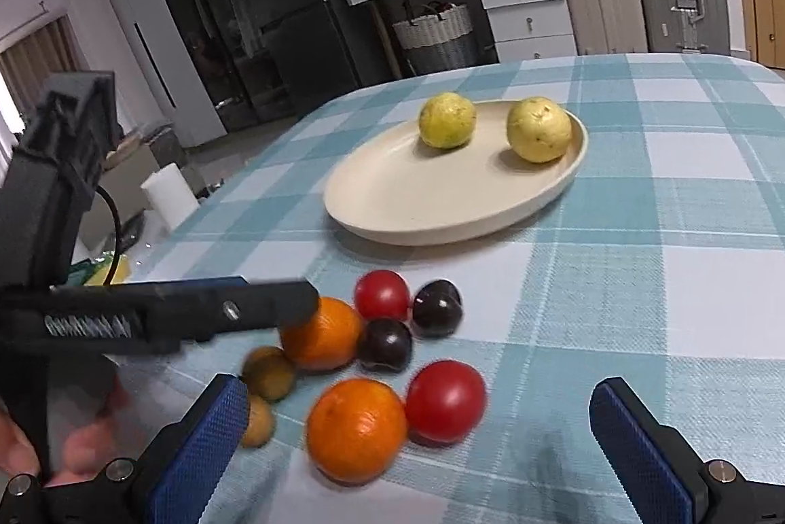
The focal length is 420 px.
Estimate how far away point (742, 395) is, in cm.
12.3
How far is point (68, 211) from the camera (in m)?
0.125
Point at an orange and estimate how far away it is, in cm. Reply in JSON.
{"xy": [356, 427], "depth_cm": 13.7}
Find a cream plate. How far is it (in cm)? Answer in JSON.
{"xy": [397, 191], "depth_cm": 32.4}
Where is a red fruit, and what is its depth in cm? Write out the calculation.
Pixel: (446, 393)
Endpoints: (408, 389), (483, 414)
Size in pixels = √((483 − 408)² + (414 − 389)²) = 79 px
Real size ≈ 2.9 cm
Depth = focal length × real size ÷ size in pixels = 420 × 2.9 ÷ 79 = 15.4 cm
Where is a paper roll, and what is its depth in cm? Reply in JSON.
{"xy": [167, 191], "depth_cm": 58.9}
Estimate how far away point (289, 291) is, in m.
0.157
